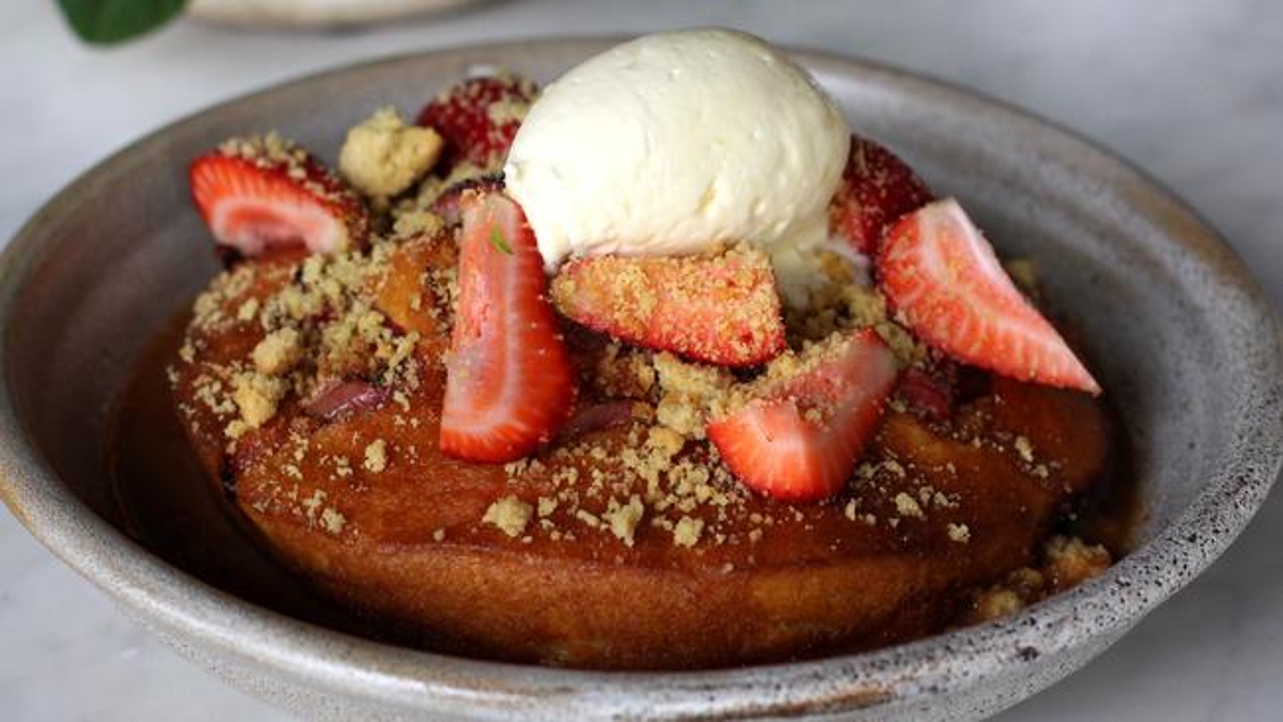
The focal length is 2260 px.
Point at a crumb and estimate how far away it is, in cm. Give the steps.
Position in the image: (387, 154)
Endpoints: (340, 168), (441, 139)
Size in the image = √((441 - 340)² + (168 - 139)²) = 105 px
Physical size ≈ 1.9 cm
Depth = focal length · physical size / size in the image = 2260 · 1.9 / 105 = 40.9 cm
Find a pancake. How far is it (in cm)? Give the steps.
Position in the image: (597, 488)
Endpoints: (186, 417), (1039, 559)
Size in the image = √((1039 - 186)² + (559 - 417)²) = 865 px
Physical size ≈ 13.4 cm
Depth = focal length · physical size / size in the image = 2260 · 13.4 / 865 = 35.0 cm
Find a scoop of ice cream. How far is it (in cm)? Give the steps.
Position in the image: (678, 152)
Endpoints: (504, 168), (847, 137)
Size in the image = √((847 - 504)² + (168 - 137)²) = 344 px
Physical size ≈ 5.5 cm
Depth = focal length · physical size / size in the image = 2260 · 5.5 / 344 = 36.1 cm
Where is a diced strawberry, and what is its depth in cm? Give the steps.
Position in the image: (502, 342)
Endpoints: (500, 194), (506, 460)
Size in the image = √((506 - 500)² + (460 - 194)²) = 266 px
Physical size ≈ 4.1 cm
Depth = focal length · physical size / size in the image = 2260 · 4.1 / 266 = 34.8 cm
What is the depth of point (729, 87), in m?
0.365
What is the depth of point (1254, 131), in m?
0.537
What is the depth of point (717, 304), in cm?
35.5
